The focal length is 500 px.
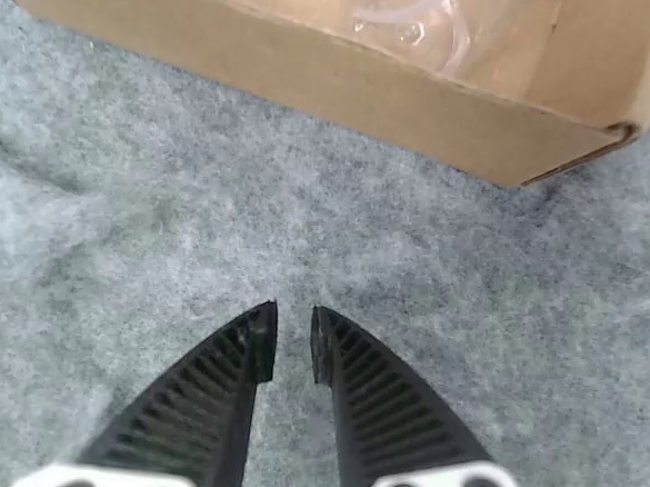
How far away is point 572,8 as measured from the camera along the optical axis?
5.45 inches

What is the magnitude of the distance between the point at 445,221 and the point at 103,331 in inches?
3.91

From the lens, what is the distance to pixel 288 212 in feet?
0.467

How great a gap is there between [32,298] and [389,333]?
0.097m

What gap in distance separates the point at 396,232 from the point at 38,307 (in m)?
0.099

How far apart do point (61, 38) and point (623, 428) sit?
0.639 ft

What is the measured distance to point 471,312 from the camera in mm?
143

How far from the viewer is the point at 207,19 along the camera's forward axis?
10.7 cm

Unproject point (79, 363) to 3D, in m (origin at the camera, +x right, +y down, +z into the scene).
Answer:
(-0.065, 0.032, 0.135)

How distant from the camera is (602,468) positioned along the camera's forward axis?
14.1 cm

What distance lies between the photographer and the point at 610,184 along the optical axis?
0.487 feet

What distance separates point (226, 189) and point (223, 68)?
0.106 ft

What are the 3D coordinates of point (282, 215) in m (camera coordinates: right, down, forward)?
(-0.012, -0.008, 0.142)

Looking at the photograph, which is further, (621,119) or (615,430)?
(615,430)

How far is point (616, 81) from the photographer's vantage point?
4.05 inches

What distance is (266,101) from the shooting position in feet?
0.476

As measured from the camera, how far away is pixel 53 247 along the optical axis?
0.137m

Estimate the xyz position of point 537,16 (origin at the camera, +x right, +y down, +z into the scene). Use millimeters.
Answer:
(63, -68, 149)

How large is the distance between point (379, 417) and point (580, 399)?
82 millimetres

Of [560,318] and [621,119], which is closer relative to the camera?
[621,119]

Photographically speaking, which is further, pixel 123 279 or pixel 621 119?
pixel 123 279
